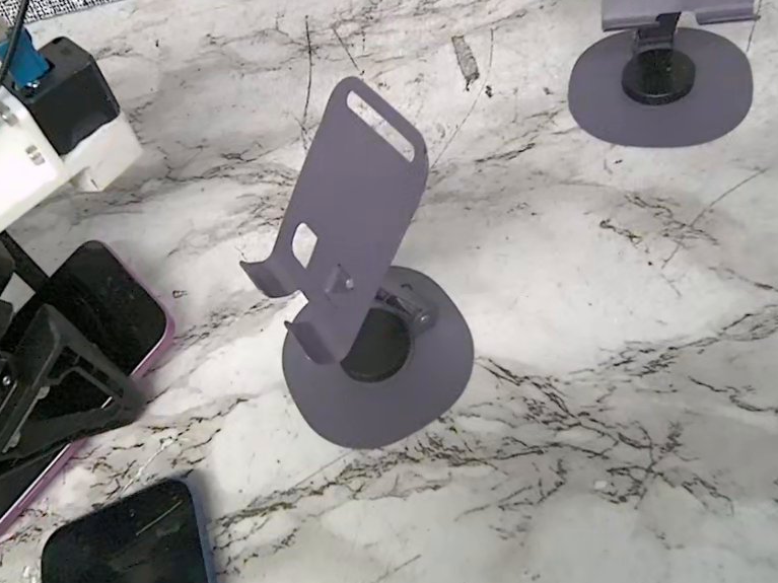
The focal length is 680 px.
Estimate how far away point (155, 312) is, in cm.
35.0
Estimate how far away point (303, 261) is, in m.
0.269
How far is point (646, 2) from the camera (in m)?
0.302
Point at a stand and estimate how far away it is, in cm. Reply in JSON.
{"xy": [377, 359], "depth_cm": 30.0}
